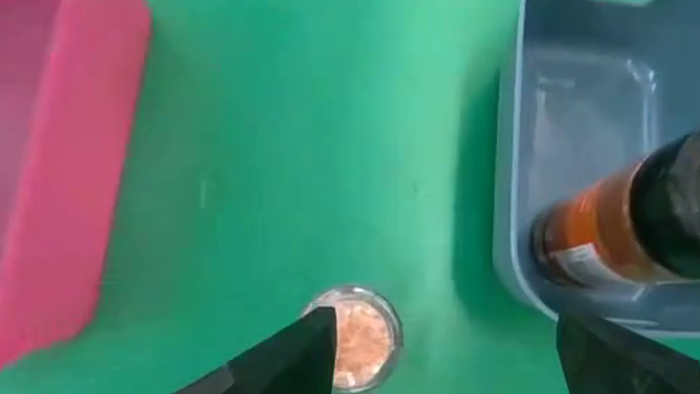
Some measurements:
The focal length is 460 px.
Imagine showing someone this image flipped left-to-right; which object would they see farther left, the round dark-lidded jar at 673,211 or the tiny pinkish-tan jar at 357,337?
The round dark-lidded jar
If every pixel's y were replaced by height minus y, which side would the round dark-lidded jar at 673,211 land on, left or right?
Right
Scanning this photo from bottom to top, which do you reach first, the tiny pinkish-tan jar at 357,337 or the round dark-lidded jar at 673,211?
The tiny pinkish-tan jar
